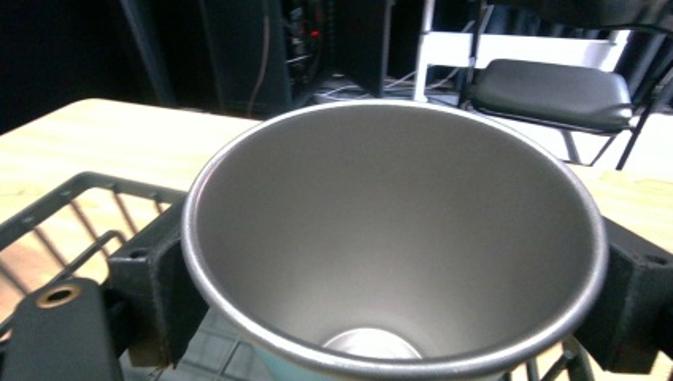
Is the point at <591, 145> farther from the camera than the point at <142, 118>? yep
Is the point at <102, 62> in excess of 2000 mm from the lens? nope
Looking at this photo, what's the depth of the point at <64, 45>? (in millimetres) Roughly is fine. about 1098 mm
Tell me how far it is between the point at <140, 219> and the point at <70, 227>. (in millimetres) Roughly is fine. about 58 mm
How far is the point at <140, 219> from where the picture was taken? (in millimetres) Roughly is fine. about 303 mm
